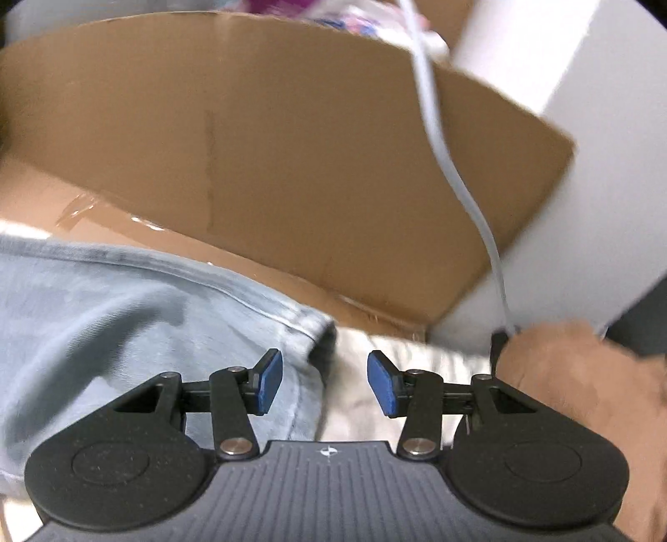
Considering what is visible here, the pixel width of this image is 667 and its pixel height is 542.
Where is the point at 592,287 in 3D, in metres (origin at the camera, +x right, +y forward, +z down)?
(0.201, 0.174, 0.004)

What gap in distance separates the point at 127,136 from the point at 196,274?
0.502ft

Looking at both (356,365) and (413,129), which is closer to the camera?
(413,129)

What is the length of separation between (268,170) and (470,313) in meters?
0.187

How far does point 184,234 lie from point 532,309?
305mm

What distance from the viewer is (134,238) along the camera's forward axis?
0.247 meters

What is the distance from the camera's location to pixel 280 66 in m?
0.142

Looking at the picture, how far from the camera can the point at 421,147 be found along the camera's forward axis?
0.150 m

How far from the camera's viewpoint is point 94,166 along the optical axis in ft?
0.812

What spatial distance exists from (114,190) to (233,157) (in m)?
0.173

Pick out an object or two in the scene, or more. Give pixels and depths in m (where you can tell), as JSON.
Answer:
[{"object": "cardboard box", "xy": [291, 166], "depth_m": 0.188}, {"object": "white cable", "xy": [458, 179]}, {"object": "light blue garment", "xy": [124, 333]}]

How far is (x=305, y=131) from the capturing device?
167 millimetres

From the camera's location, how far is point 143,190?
9.87 inches

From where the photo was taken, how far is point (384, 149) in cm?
15.9

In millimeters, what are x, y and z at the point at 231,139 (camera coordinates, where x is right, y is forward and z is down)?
(-67, 188, -97)

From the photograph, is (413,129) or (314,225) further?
(314,225)

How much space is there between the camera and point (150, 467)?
4.4cm

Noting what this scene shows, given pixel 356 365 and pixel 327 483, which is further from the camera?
pixel 356 365
